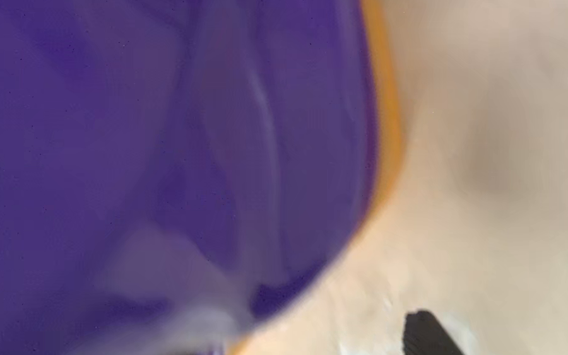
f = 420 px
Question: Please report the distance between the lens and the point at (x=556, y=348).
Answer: 11.6 centimeters

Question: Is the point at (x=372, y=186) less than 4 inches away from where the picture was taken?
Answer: no

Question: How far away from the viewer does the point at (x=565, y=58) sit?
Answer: 10.7 centimeters

